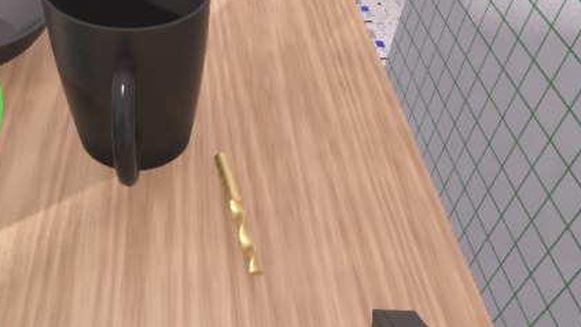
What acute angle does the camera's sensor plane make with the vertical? about 44°
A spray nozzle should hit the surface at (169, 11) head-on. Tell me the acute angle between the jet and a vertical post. about 86°
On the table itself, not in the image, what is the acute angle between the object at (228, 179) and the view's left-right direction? about 73°
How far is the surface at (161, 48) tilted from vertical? about 1°
